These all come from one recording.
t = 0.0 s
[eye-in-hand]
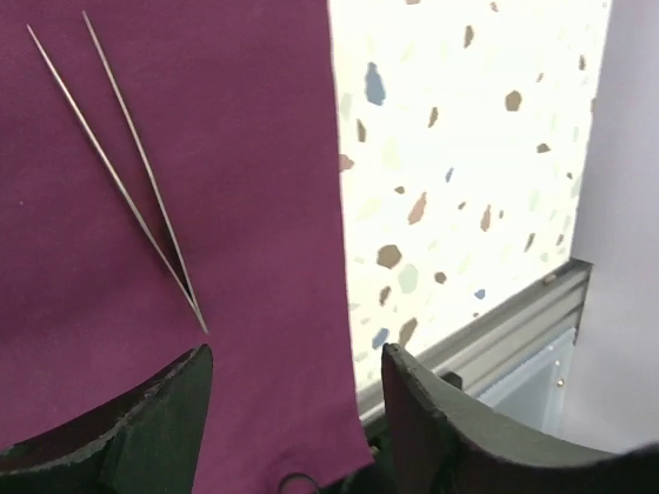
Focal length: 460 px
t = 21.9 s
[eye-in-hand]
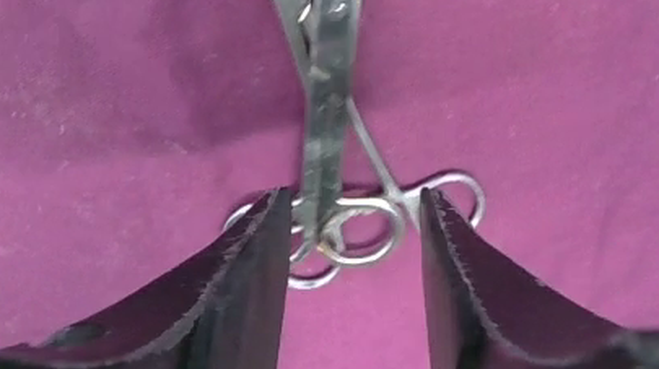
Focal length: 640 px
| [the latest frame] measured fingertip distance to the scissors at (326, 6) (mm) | 46 |
